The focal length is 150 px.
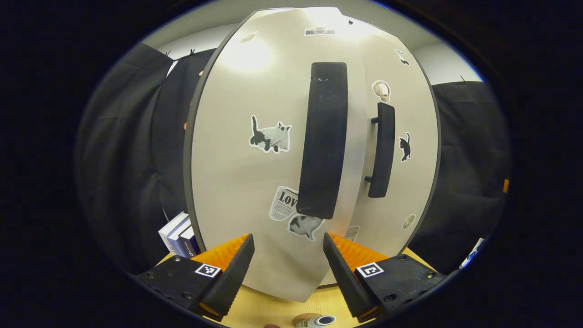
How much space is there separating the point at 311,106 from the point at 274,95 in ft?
0.23

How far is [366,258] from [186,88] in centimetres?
103.9

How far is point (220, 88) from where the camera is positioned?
7.16 inches

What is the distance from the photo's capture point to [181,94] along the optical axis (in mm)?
576

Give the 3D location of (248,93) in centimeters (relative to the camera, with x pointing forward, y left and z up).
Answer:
(17.8, 6.0, 11.8)

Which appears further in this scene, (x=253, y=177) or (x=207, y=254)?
(x=253, y=177)

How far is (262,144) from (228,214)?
139 millimetres

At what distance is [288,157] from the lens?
17.9 cm

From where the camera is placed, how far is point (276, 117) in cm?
17.6

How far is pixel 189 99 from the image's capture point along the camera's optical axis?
0.59 metres

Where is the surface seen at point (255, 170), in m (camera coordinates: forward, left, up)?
(0.190, 0.047, -0.007)

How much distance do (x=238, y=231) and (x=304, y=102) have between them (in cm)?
24.3

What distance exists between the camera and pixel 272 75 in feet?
0.55

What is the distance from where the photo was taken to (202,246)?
0.24 m

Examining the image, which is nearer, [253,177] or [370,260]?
[370,260]

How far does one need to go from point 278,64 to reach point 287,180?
7.53 inches

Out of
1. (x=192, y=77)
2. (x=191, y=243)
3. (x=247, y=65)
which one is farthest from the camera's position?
(x=192, y=77)

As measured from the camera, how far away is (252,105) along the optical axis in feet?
0.59

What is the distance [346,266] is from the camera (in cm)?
7.6

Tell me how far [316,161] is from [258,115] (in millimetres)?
106

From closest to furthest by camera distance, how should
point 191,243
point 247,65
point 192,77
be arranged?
point 247,65 < point 191,243 < point 192,77

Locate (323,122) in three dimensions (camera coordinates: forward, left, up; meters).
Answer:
(0.132, -0.031, 0.048)

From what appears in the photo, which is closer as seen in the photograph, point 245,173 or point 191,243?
point 245,173
